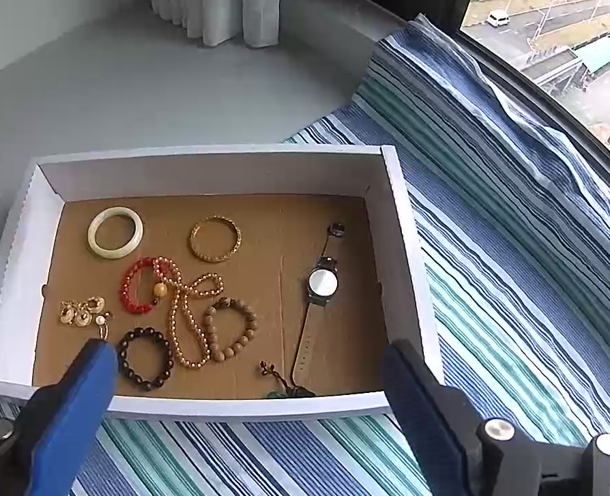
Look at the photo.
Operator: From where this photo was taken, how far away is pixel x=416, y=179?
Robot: Roughly 61 cm.
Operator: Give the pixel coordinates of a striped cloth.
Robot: x=492, y=234
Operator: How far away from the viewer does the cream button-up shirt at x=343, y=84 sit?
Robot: I can't find the cream button-up shirt in this picture.
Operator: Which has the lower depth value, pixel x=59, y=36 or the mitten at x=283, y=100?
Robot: I can't spot any mitten.
